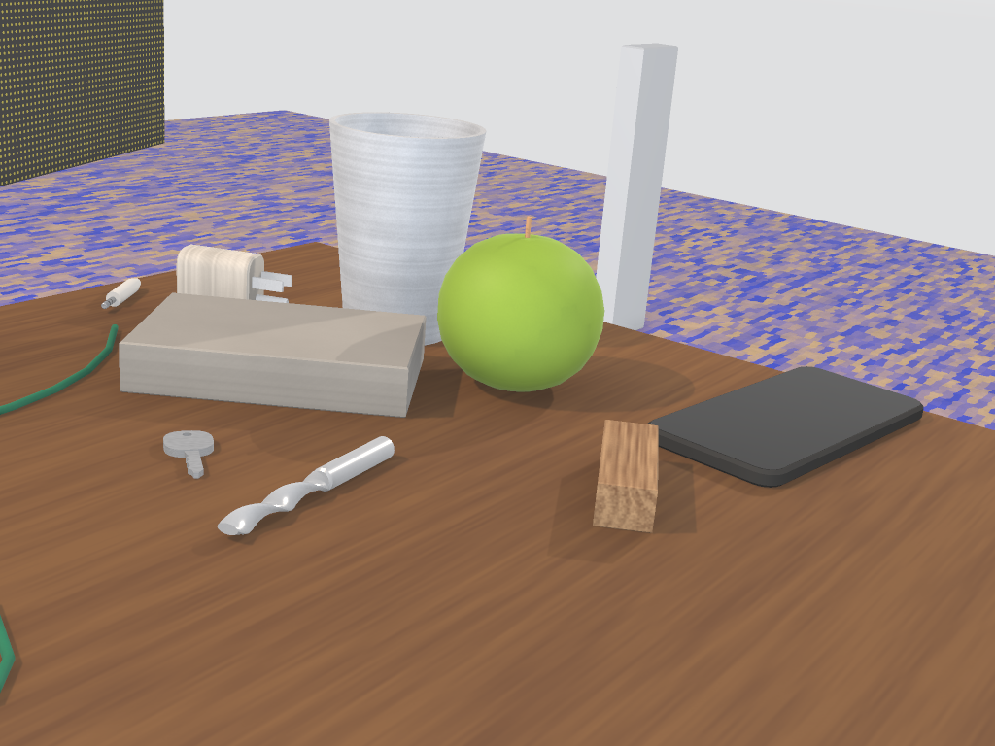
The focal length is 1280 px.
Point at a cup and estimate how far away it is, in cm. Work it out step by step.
Location: (401, 207)
Edges: (337, 212), (465, 236)
Apparent size = sqrt((465 - 337)**2 + (236 - 212)**2) = 130 px
Actual size ~ 6.9 cm
Depth = focal length * actual size / apparent size = 1280 * 6.9 / 130 = 67.9 cm
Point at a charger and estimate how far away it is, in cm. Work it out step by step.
Location: (227, 274)
Edges: (177, 268), (291, 278)
Apparent size = sqrt((291 - 177)**2 + (278 - 268)**2) = 114 px
Actual size ~ 6.2 cm
Depth = focal length * actual size / apparent size = 1280 * 6.2 / 114 = 69.6 cm
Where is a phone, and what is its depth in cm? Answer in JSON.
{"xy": [785, 424], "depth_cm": 60.1}
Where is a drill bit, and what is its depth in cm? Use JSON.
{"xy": [310, 484], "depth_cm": 49.7}
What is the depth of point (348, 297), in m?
0.69
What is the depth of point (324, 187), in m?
4.98
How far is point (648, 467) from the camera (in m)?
0.51
